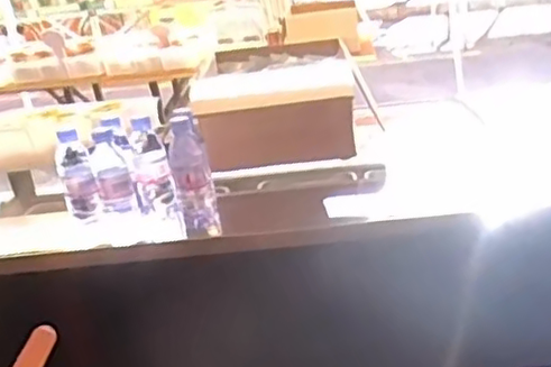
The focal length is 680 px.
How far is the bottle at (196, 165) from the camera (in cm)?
113.7
